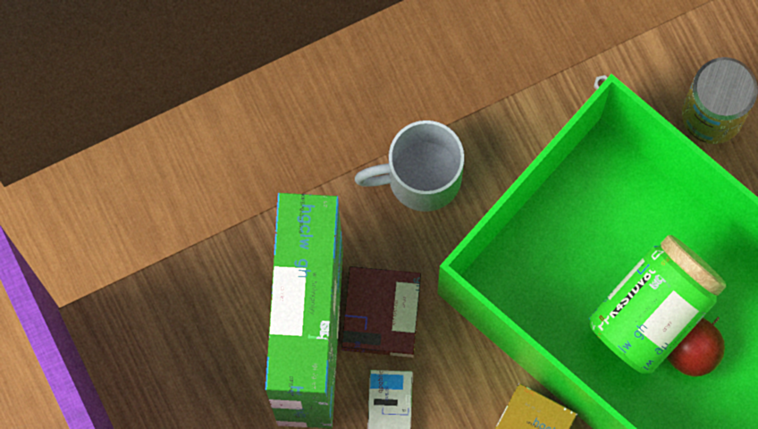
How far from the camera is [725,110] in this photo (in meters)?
2.975

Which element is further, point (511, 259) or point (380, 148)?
point (380, 148)

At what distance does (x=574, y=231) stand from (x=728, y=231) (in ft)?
0.531

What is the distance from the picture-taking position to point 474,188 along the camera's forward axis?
10.125 feet

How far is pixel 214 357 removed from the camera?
305.4 centimetres

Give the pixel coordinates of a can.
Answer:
(719, 100)

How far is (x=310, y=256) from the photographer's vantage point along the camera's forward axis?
9.118 feet

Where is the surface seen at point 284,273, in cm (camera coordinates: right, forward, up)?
(-8.9, 277.6, -5.6)

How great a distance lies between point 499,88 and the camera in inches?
148.67

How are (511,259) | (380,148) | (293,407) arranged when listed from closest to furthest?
(293,407)
(511,259)
(380,148)

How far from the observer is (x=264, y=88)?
377.8 cm

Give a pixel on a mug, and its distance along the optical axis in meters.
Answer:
(420, 166), 3.087 meters

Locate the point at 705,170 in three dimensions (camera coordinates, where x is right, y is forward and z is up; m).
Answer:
(0.328, 2.947, 0.044)

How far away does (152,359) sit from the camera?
3054 millimetres

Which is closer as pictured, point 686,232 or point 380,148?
point 686,232

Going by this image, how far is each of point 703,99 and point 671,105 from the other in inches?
4.96

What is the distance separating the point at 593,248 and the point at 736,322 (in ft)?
0.549

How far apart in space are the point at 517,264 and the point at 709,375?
0.756 ft

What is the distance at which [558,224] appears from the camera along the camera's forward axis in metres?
3.075
